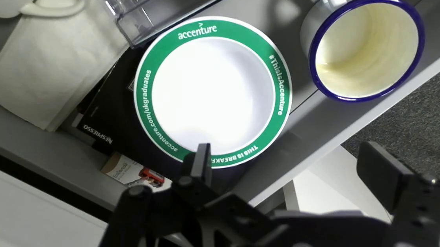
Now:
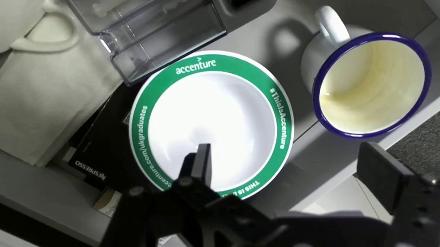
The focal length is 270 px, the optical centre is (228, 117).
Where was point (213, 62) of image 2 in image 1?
[214, 28]
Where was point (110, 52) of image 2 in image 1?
[115, 15]
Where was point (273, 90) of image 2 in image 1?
[272, 56]
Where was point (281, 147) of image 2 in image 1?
[279, 113]
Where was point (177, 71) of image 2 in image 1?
[179, 37]
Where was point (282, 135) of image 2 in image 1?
[280, 101]
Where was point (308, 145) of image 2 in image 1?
[306, 114]
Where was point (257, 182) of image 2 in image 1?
[255, 147]
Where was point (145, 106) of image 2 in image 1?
[149, 70]
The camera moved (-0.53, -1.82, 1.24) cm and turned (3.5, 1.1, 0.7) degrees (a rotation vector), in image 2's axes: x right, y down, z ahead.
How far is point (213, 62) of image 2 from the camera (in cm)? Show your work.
In image 1: (214, 28)
Lens distortion: small
Without the rotation = (214, 28) rotated by (-3.5, -1.1, -0.7) degrees = (208, 46)
Disparity in y = 46 − 62 = -16 px
Pixels from centre = 46 − 117 = -71 px
Depth = (focal length × move down − pixels from centre × move ahead) / disparity = (270 × (-1.82) − (-71) × 1.24) / (-16) = (-491.4 − (-88.04)) / (-16) = -403.36 / (-16) = 25.2 cm
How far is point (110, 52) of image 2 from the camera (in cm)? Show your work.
In image 1: (115, 15)
Lens distortion: small
Without the rotation = (115, 15) rotated by (-3.5, -1.1, -0.7) degrees = (110, 34)
Disparity in y = 34 − 52 = -18 px
Pixels from centre = 34 − 117 = -83 px
Depth = (focal length × move down − pixels from centre × move ahead) / disparity = (270 × (-1.82) − (-83) × 1.24) / (-18) = (-491.4 − (-102.92)) / (-18) = -388.48 / (-18) = 21.6 cm
